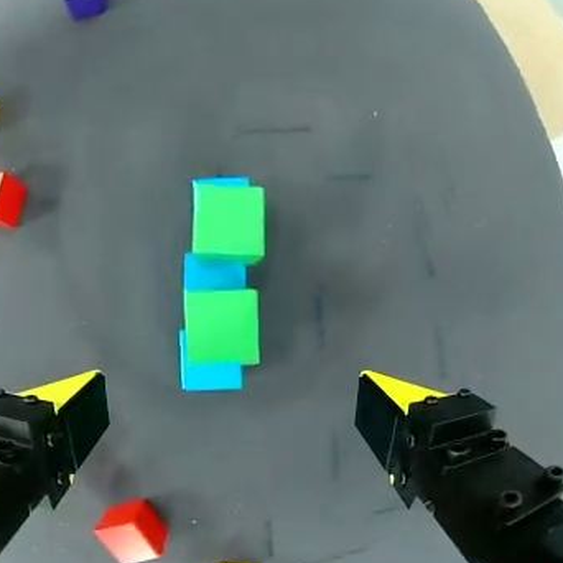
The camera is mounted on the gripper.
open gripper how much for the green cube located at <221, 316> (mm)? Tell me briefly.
Approximately 28 mm.

